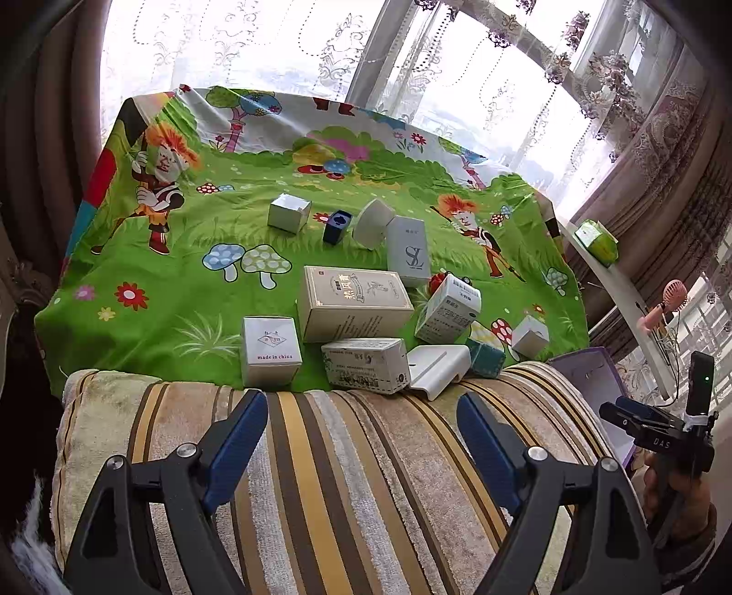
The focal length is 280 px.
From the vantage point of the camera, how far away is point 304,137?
0.486 m

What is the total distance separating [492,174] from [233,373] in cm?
74.3

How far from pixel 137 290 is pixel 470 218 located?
62.6cm

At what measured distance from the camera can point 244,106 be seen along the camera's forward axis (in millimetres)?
427

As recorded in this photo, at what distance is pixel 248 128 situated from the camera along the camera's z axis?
44.1 centimetres

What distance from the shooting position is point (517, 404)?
19.7cm

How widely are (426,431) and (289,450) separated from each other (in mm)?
82

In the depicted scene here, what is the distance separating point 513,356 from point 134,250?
1.553 feet

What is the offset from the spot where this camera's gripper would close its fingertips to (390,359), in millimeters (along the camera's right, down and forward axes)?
(20, -7, 55)

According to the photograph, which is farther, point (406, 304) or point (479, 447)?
point (406, 304)

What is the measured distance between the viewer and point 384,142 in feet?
1.884

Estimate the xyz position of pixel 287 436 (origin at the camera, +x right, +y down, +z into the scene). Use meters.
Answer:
(-0.039, 0.063, 0.136)

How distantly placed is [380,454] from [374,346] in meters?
0.077

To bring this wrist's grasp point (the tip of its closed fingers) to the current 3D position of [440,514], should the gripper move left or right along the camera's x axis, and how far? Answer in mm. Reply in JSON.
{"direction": "right", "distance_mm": 39}

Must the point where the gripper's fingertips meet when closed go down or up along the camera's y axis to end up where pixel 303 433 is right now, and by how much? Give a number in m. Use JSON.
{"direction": "down", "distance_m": 0.028}

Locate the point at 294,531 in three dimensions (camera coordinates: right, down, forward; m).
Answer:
(-0.028, 0.091, 0.093)

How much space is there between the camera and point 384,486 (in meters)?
0.121

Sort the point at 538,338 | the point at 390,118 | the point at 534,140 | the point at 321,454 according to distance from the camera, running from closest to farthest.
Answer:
the point at 321,454 → the point at 538,338 → the point at 390,118 → the point at 534,140

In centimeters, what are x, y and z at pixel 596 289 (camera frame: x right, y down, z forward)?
(117.1, -13.8, 103.9)

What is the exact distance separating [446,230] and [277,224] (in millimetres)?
323

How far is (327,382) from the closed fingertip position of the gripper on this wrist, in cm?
11.3

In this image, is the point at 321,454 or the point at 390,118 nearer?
the point at 321,454

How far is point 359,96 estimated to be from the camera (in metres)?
0.547

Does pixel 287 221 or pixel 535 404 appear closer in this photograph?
pixel 535 404

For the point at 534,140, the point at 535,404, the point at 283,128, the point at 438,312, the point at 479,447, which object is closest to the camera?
the point at 479,447

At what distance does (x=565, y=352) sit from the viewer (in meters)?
0.398

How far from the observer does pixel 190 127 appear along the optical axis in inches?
13.54
